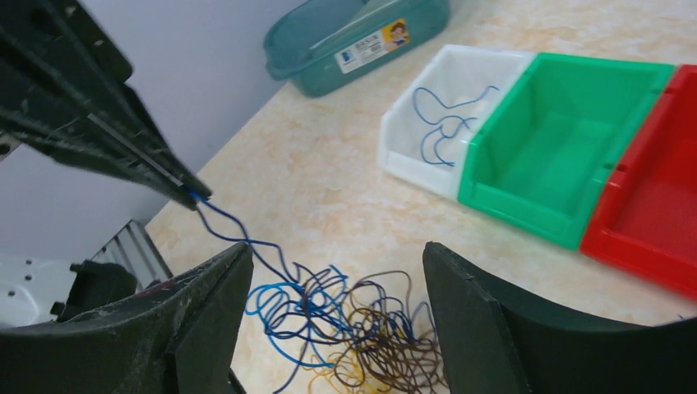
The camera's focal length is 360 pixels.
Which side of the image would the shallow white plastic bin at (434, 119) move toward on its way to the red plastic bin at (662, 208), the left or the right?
right
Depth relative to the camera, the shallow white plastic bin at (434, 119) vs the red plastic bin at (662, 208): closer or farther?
farther
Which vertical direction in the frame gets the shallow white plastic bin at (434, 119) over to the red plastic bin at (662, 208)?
down
